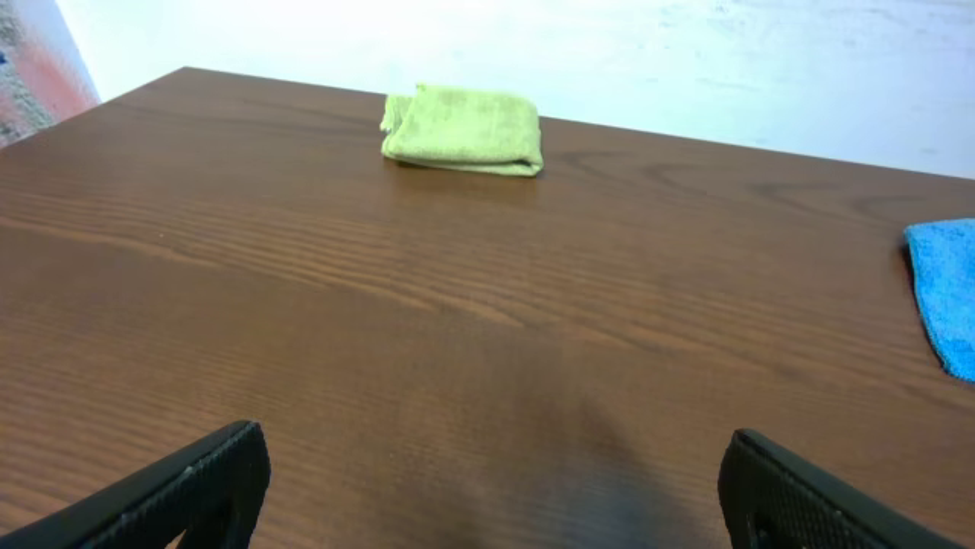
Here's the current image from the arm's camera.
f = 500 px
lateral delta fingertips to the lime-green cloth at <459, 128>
3.0 cm left.
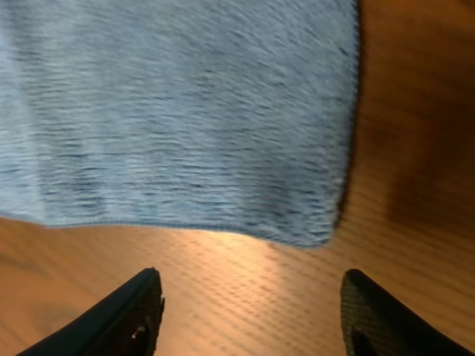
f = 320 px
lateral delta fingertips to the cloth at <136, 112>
4.8 cm left.
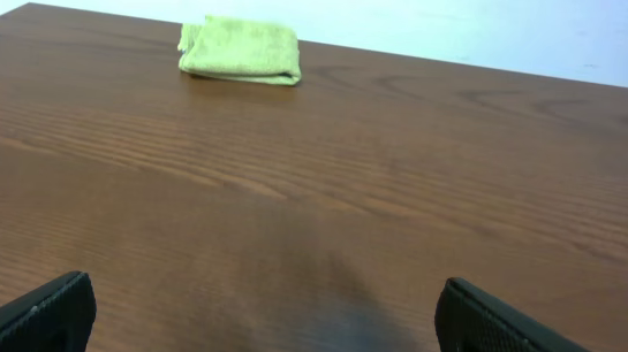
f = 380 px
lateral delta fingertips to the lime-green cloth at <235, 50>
3.5 cm left.
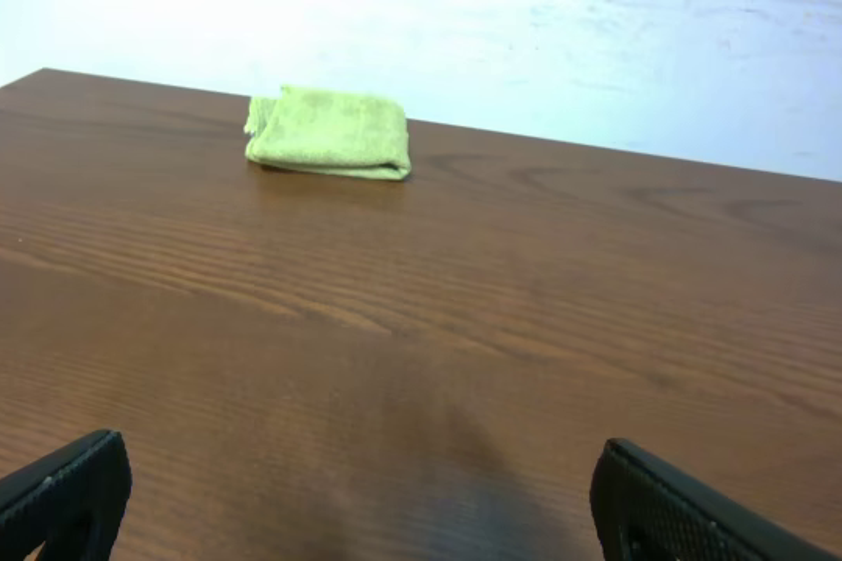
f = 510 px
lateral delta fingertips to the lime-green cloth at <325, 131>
3.0 cm left.
